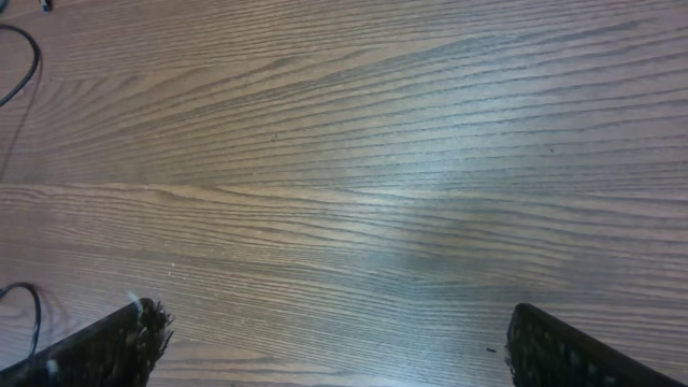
The distance between the lens and the surface at (412, 252) is 295 mm.
The camera sees the surface at (420, 74) at a depth of 288 mm.
From the surface at (625, 37) to the surface at (412, 252) it is 220 mm.
Seen from the camera, the surface at (384, 37) lies at a depth of 296 mm.
